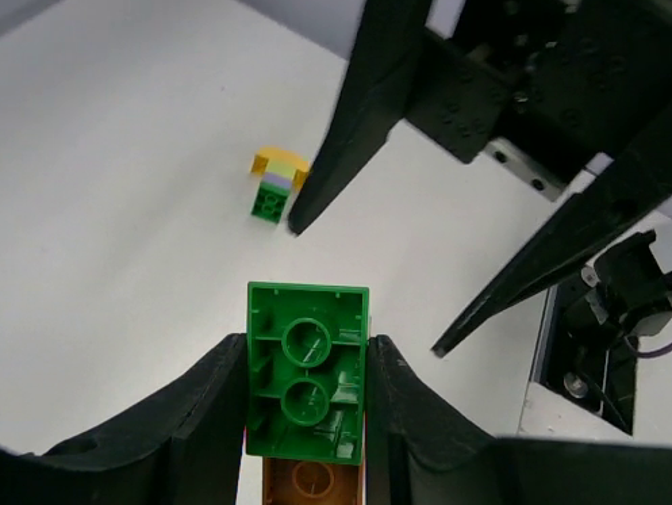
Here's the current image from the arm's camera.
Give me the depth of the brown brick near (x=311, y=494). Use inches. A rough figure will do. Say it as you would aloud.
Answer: six inches
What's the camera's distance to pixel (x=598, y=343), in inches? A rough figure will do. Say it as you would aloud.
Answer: twenty-three inches
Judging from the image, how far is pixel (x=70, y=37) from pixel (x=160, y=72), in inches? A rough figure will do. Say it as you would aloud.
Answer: four inches
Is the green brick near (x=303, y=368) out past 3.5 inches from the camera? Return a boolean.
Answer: true
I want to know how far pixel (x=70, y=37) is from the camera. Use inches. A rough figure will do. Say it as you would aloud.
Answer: twenty-five inches
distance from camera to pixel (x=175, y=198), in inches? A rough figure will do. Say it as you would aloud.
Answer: twenty-one inches
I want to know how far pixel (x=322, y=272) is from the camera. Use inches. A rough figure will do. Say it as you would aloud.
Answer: twenty-two inches
